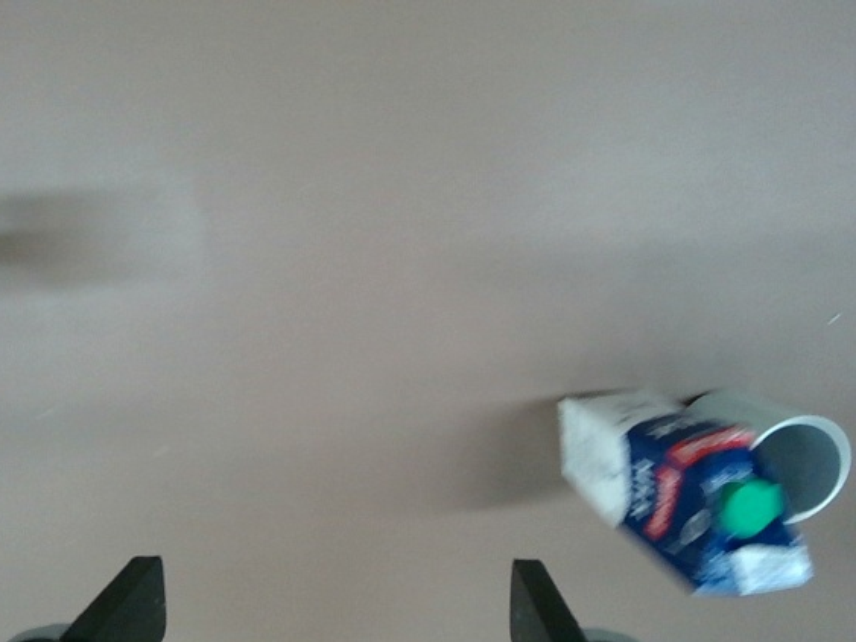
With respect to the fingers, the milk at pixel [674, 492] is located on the right.
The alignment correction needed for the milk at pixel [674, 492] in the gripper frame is 0.198 m to the right and 0.031 m down.
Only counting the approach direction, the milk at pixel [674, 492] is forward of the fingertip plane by 0.201 m.
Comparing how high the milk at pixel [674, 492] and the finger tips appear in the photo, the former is higher.
